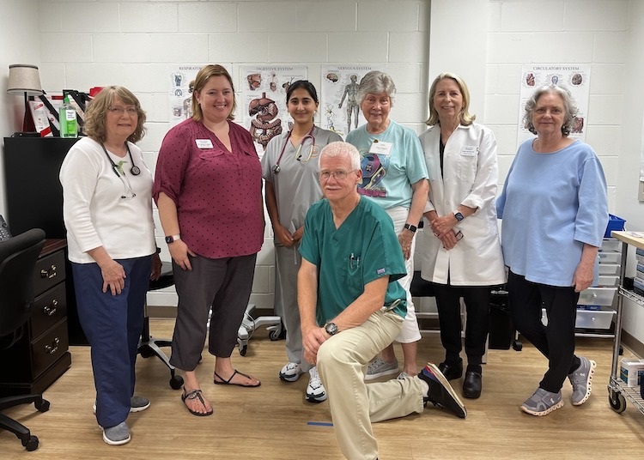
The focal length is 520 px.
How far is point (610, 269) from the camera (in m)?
3.29
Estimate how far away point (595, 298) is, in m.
3.32
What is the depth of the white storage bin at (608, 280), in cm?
330.3
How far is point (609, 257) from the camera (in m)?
3.29
